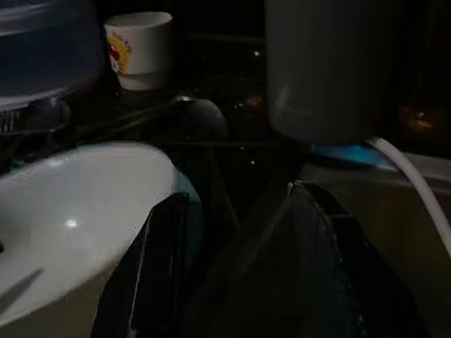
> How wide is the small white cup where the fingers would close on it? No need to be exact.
around 8 centimeters
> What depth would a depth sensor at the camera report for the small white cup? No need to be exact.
around 53 centimeters
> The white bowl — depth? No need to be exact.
around 29 centimeters
